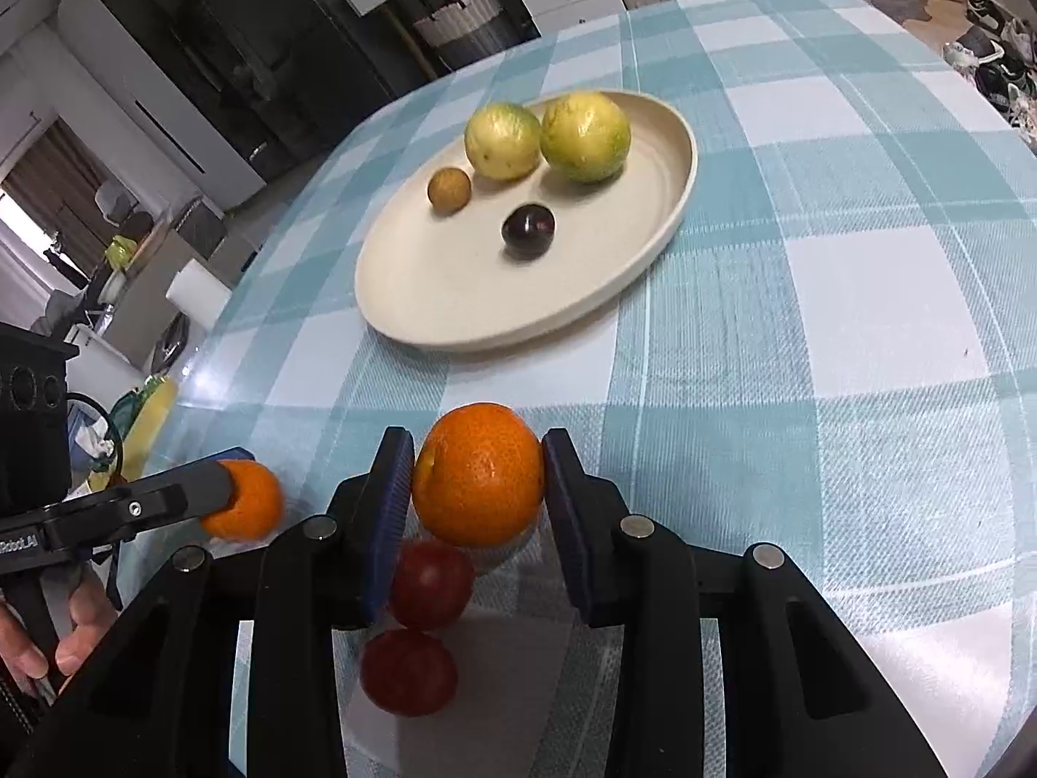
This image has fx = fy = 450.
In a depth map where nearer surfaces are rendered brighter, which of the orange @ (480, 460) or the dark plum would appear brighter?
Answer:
the orange
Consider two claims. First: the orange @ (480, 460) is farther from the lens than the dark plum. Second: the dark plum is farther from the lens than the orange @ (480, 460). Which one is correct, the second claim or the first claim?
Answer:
the second claim
